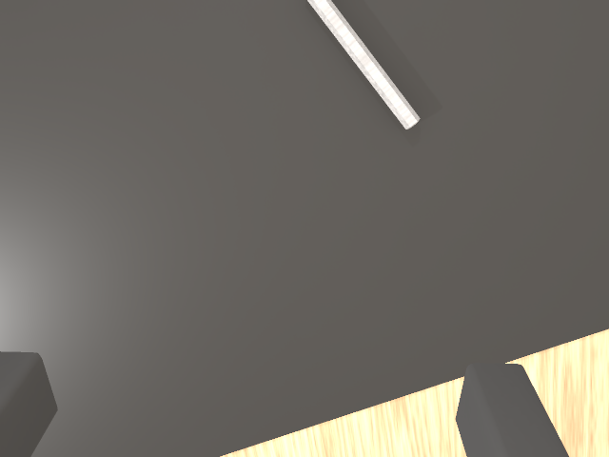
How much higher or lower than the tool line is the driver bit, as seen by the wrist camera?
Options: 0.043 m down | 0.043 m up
0.043 m up
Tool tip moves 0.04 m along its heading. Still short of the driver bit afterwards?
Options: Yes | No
Yes
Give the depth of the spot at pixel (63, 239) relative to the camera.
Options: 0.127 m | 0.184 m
0.184 m
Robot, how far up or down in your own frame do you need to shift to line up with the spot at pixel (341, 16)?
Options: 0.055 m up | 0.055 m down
0.055 m up
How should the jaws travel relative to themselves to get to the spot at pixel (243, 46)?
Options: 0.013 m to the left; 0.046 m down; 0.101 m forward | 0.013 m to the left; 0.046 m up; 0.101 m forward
0.013 m to the left; 0.046 m up; 0.101 m forward
